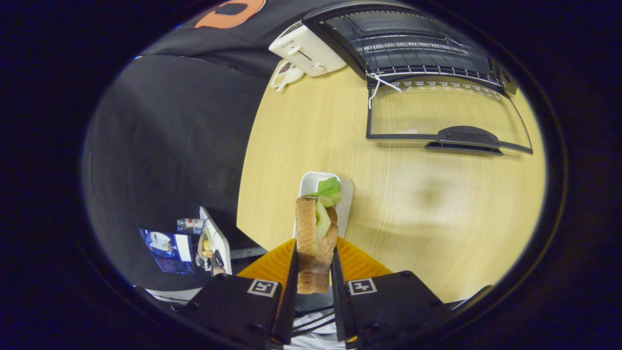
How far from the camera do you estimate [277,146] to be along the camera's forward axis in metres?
0.390

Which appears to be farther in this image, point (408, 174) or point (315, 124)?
point (315, 124)

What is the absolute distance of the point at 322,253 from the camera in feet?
0.359

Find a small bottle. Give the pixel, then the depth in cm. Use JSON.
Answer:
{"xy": [190, 225], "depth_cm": 59.9}

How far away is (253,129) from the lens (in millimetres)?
500

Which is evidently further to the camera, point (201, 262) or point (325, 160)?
point (201, 262)

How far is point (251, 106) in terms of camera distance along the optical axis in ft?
2.219

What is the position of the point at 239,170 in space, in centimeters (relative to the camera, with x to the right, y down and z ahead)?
(-40.3, -6.8, 78.7)

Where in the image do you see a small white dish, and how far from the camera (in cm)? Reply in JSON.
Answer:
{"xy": [286, 75], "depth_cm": 36.9}

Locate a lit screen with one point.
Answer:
(167, 248)

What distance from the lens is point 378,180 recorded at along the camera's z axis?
22.3cm

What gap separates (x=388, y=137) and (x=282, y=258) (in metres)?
0.193

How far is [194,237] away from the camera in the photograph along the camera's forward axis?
59.9 centimetres

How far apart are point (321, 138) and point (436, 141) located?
0.209 m

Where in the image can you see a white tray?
(216,242)

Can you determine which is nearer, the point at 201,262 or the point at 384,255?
the point at 384,255

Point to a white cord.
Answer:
(392, 85)

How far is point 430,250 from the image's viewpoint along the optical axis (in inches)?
6.13

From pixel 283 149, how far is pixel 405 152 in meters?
0.269

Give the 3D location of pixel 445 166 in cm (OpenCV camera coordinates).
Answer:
(17.7, -2.3, 16.0)

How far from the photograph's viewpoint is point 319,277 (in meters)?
0.104

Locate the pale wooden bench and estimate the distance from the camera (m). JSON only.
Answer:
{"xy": [427, 218], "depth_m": 0.169}

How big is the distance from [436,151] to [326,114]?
22.4 cm
